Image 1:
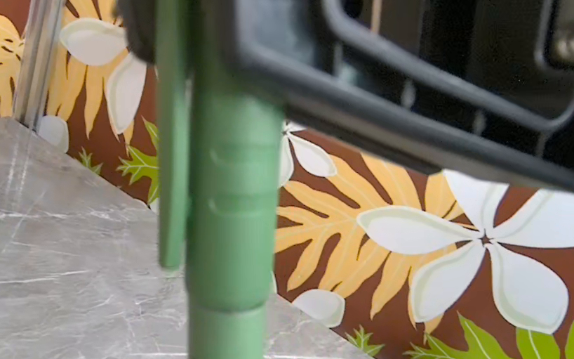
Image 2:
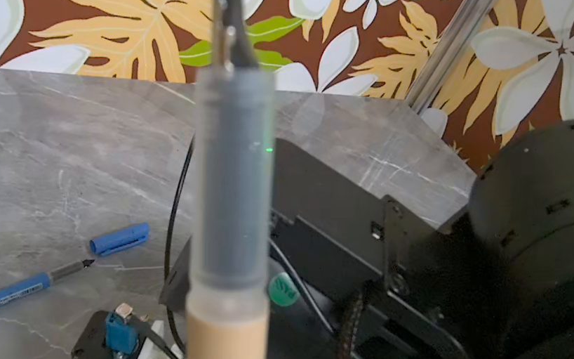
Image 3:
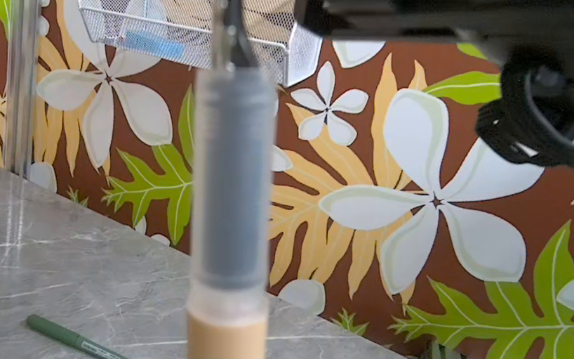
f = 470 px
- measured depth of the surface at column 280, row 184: 0.690 m
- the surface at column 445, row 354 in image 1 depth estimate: 0.663 m
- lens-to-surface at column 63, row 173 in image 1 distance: 0.626 m
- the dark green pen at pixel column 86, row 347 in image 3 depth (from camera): 0.450 m
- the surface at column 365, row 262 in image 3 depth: 0.686 m
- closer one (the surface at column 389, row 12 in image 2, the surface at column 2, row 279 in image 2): the surface at column 2, row 279 in image 2
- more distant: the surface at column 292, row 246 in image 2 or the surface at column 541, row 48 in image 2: the surface at column 541, row 48 in image 2
